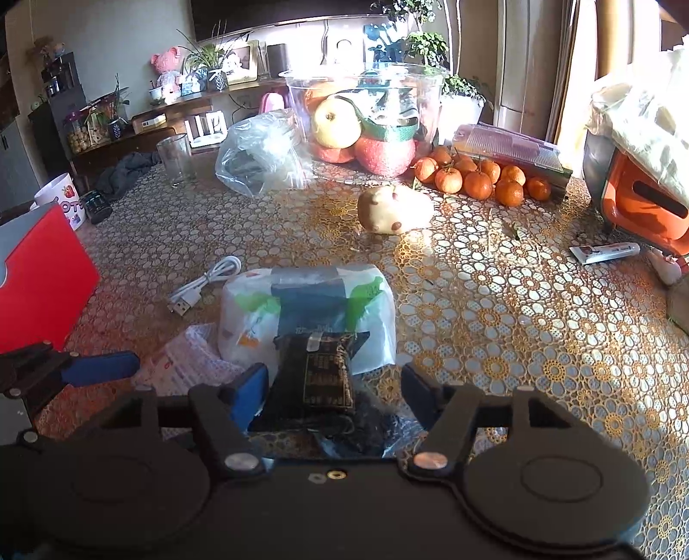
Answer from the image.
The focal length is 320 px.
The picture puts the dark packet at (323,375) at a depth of 14.1 centimetres.
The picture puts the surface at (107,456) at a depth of 4.8 centimetres.
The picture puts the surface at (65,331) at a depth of 24.0 centimetres.
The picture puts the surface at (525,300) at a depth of 24.3 centimetres.
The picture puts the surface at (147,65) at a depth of 148.3 centimetres.
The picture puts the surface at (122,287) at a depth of 29.1 centimetres.
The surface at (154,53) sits 141.9 centimetres from the camera.
